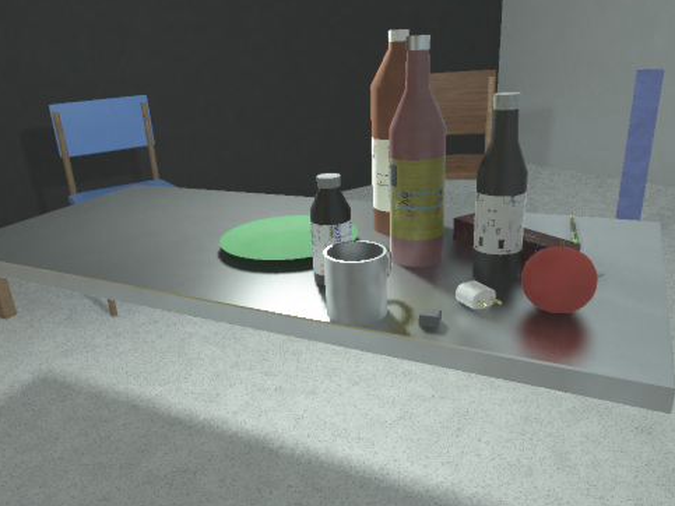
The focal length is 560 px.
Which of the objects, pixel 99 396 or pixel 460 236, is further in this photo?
pixel 99 396

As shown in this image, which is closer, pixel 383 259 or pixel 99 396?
pixel 383 259

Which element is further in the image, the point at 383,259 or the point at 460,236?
the point at 460,236

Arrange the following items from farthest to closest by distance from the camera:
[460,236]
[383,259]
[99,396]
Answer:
[99,396] > [460,236] > [383,259]

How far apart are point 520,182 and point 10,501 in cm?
142.6

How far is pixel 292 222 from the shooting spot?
0.994 m

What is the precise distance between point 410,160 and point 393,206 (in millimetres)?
72

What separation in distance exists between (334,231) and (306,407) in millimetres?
1089

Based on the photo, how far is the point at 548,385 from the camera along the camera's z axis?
56.1 cm

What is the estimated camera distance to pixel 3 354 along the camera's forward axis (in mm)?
2074

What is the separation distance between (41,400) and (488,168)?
1677mm

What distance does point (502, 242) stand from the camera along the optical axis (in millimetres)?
715

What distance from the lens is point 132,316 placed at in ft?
7.667

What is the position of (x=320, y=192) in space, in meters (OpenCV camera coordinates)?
(-0.022, -0.077, 0.723)

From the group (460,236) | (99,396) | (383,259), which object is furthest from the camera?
(99,396)

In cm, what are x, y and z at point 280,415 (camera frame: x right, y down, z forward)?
(-17.0, 48.4, 165.6)

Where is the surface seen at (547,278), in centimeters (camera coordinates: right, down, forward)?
(22.5, 2.8, 61.9)

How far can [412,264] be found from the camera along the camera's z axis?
802 millimetres

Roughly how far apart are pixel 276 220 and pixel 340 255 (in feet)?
1.128

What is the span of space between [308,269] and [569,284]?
35.2 centimetres

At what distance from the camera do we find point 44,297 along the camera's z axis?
8.452 feet

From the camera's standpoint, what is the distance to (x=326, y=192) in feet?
2.361

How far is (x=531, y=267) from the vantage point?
0.637 meters
